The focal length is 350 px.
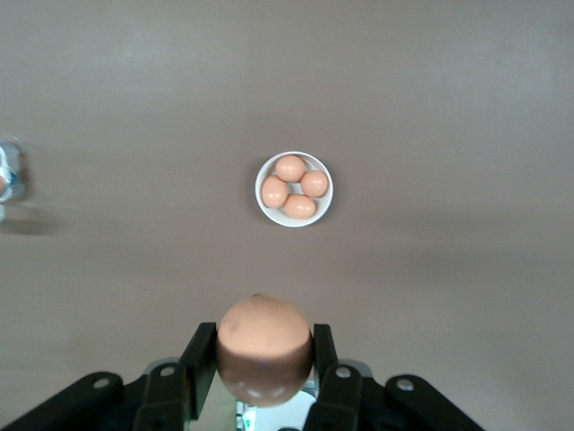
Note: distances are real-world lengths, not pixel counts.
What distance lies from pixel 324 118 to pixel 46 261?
568 millimetres

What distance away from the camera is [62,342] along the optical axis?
0.686 meters

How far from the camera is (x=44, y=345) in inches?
27.12

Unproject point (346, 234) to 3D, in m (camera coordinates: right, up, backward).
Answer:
(0.101, -0.031, -0.611)

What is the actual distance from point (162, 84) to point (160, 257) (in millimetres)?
297

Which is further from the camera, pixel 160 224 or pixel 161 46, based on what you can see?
pixel 160 224

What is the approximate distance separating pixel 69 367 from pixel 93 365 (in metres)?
0.052

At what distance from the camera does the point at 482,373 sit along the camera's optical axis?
68.6 cm

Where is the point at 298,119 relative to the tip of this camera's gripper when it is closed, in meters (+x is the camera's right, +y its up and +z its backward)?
(0.025, 0.216, -0.395)

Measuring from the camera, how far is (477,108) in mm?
546

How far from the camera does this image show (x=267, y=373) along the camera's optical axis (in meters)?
0.131

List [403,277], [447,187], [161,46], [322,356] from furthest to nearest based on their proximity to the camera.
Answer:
[403,277] > [447,187] > [161,46] > [322,356]

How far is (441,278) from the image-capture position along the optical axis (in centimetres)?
63.0

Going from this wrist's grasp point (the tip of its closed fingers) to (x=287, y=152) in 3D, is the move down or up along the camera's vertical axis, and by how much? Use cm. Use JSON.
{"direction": "up", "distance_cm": 15.8}

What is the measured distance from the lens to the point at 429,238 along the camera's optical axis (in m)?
0.609

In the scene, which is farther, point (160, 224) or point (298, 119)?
point (160, 224)

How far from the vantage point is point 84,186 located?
597 mm

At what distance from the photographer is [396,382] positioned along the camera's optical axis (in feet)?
0.357

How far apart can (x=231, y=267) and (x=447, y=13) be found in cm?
53.3

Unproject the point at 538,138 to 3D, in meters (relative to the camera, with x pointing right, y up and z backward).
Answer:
(0.404, 0.127, -0.557)

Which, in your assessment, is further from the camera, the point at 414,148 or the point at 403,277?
the point at 403,277

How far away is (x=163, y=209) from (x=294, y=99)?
0.292 metres

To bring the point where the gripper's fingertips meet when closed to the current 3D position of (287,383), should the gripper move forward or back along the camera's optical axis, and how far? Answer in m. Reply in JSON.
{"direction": "back", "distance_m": 0.030}

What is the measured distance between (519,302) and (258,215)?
0.509 m

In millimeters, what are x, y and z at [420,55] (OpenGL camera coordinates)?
(200, 247, -527)

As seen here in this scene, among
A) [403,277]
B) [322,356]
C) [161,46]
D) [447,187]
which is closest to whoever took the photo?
[322,356]

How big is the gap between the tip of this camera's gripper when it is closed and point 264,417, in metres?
0.585
